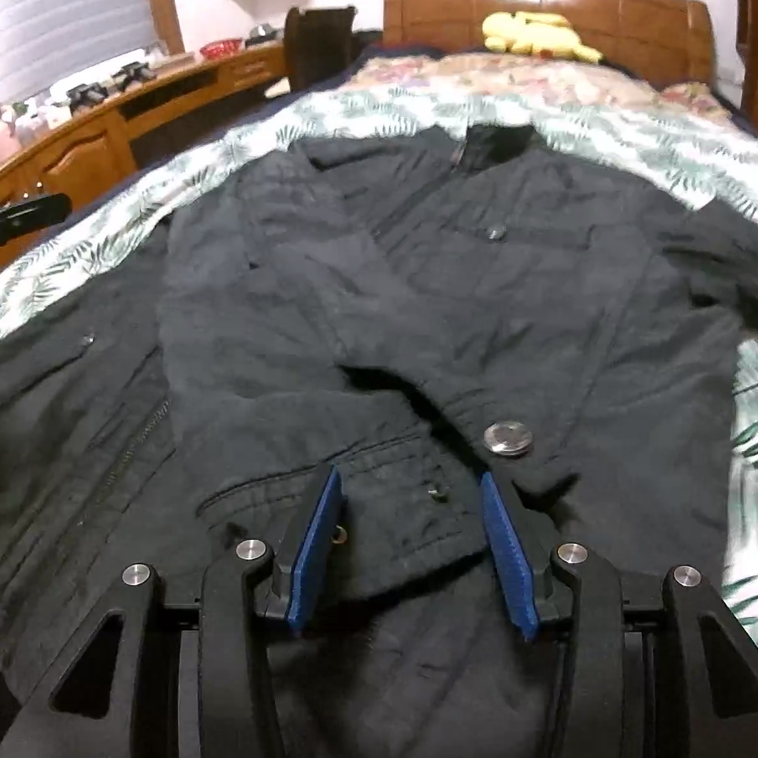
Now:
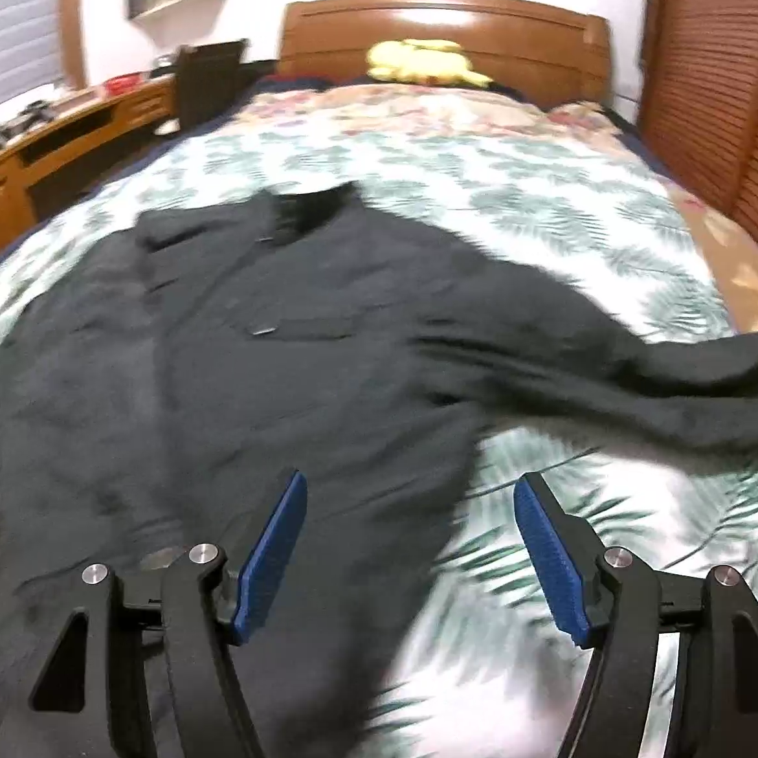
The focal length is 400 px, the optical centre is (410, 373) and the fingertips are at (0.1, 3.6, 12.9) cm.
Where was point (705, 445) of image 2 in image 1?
out of view
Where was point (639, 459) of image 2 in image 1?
out of view
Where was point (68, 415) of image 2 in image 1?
[273, 292]
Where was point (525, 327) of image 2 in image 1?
[750, 252]
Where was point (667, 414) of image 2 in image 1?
out of view
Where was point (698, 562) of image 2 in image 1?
out of view
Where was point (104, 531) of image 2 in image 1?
[367, 413]
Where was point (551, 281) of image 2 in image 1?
[750, 223]
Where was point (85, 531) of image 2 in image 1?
[332, 414]
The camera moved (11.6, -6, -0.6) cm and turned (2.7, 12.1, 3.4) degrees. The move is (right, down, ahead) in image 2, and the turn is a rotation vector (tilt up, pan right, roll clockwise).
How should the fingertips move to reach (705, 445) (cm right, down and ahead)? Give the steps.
In image 1: out of view, so can't triangulate
Estimated depth ≈ 20.8 cm
Right of the camera ≈ 19.6 cm
Down from the camera ≈ 4.7 cm
From the fingertips = (right, down, depth) - fingertips = (19.6, 4.7, 20.8) - (0.1, 3.6, 12.9) = (19.5, 1.1, 7.9) cm
Between the fingers? no
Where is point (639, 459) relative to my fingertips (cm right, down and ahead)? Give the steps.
In image 1: out of view, so can't triangulate
Estimated depth ≈ 22.8 cm
Right of the camera ≈ 15.1 cm
Down from the camera ≈ 5.7 cm
From the fingertips = (right, down, depth) - fingertips = (15.1, 5.7, 22.8) - (0.1, 3.6, 12.9) = (15.0, 2.1, 9.9) cm
Between the fingers? no
